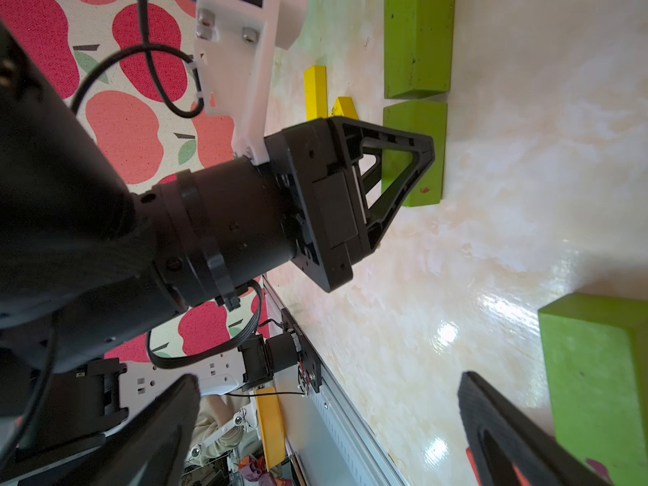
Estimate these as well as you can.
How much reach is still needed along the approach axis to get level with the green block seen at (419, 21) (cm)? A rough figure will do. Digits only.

12

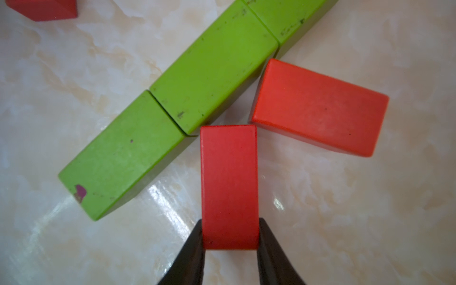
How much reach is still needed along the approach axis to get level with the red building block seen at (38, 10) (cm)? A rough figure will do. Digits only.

6

